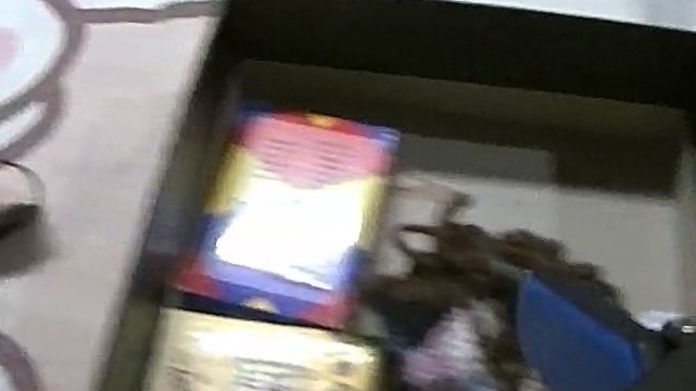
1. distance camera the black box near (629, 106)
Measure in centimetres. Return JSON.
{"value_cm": 31.2}
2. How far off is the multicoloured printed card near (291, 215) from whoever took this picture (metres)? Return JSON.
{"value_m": 0.294}
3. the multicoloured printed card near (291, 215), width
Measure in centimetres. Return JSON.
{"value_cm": 6.3}
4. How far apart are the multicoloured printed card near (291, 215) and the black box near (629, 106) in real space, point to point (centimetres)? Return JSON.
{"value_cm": 14.8}
